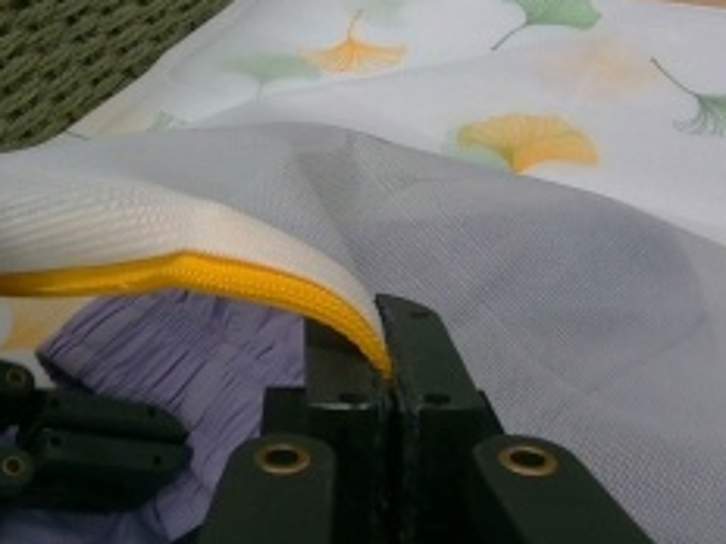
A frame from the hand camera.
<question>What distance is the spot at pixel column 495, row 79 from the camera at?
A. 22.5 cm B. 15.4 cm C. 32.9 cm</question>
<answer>C. 32.9 cm</answer>
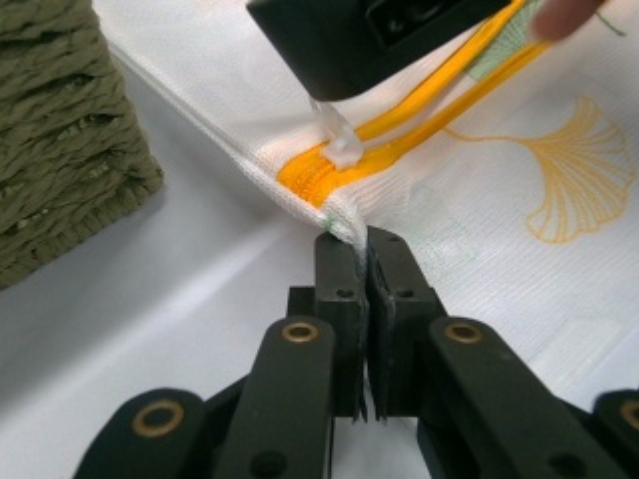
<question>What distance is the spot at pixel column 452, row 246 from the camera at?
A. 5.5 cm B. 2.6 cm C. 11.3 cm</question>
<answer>C. 11.3 cm</answer>
